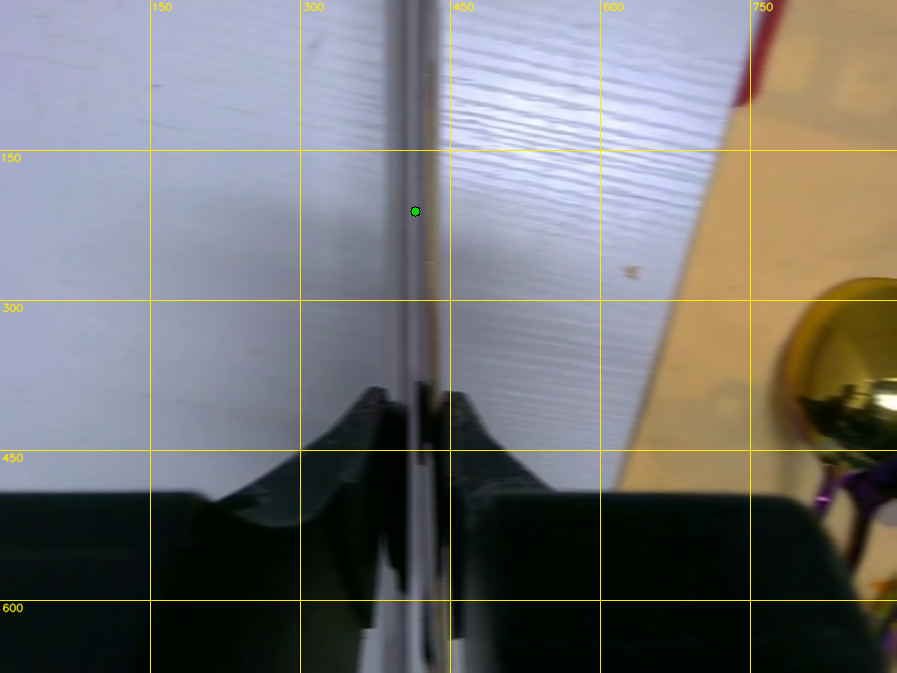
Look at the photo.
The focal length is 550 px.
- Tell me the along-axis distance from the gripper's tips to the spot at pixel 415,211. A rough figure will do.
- roughly 48 mm
